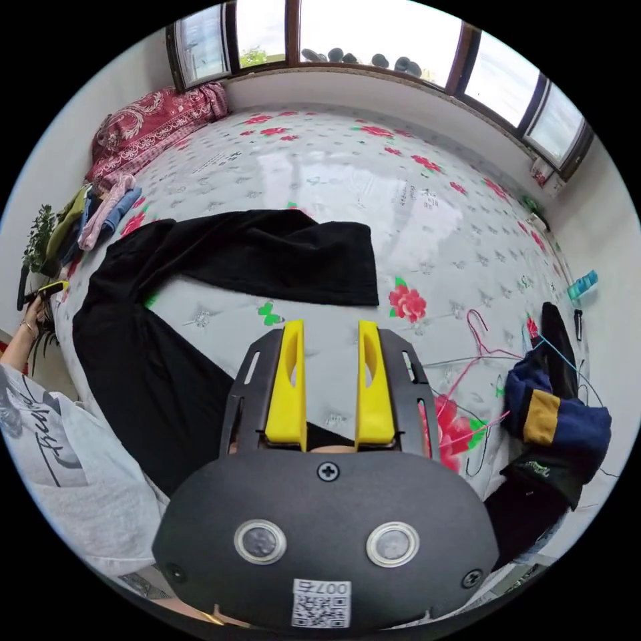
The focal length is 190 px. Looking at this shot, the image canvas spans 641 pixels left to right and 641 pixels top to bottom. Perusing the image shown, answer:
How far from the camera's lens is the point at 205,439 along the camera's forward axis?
0.916 feet

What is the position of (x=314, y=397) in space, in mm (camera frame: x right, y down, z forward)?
(-7, 123, 313)

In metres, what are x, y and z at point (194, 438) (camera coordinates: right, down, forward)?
(-0.240, 0.215, 0.280)

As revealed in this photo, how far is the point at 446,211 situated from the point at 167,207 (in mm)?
1008

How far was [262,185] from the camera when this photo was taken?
48.7 cm

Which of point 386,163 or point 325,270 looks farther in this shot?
point 386,163

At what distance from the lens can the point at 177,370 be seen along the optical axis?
308 millimetres

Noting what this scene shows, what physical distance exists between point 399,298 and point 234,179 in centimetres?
67.0

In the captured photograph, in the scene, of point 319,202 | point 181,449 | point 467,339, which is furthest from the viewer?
point 319,202

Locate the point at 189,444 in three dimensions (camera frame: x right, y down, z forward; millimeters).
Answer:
(-255, 232, 276)

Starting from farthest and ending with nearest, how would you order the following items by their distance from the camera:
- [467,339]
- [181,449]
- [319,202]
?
[319,202], [467,339], [181,449]

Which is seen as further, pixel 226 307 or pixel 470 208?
pixel 470 208

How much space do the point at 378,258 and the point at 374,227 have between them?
10.6 cm

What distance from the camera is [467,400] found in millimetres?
310

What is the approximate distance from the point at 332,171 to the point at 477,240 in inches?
21.51

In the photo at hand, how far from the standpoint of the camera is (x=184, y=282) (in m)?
0.38

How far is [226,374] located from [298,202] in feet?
1.54

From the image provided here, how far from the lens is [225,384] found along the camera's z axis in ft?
1.01

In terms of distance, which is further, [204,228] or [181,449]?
[204,228]

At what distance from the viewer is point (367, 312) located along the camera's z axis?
361 millimetres

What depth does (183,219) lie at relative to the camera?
17.69 inches

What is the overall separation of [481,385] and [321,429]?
1.203 ft

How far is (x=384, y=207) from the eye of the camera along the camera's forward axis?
1.521 feet
